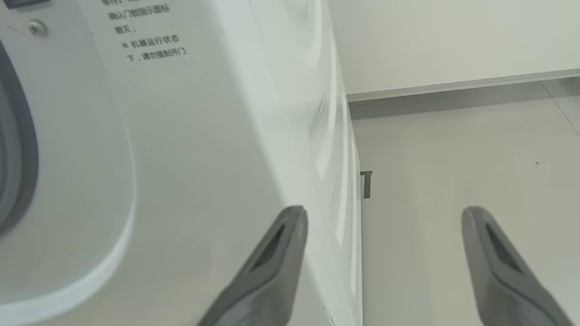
Distance from camera: which is greater, pixel column 168, row 299 or the grey gasket at column 14, row 158?
Between pixel column 168, row 299 and the grey gasket at column 14, row 158, the one lying at greater depth is pixel column 168, row 299.
Estimate the distance from the camera to pixel column 87, row 77. I need it in centimetres.
Pixel column 87, row 77 lies at roughly 21.8 centimetres from the camera.
Which one is farther, camera-wise: pixel column 184, row 283 or pixel column 132, row 185?
Between pixel column 184, row 283 and pixel column 132, row 185, the object deeper in the scene is pixel column 184, row 283.
What's the z-distance of pixel column 317, row 173 from the camera? I need it in centimetres.
The picture puts pixel column 317, row 173 at a depth of 32.5 centimetres.
Would pixel column 183, row 263 be farther from the viewpoint than pixel column 206, row 87?
yes
what is distance between the grey gasket at column 14, row 158 and pixel column 132, row 185
I need it in centimetres.
Pixel column 132, row 185 lies at a distance from the grey gasket at column 14, row 158 of about 6.9 centimetres.
For the log: distance between pixel column 183, row 263 and pixel column 184, row 283? I need it in centimetres.
From pixel column 183, row 263 to pixel column 184, row 283 it is 2.3 centimetres.
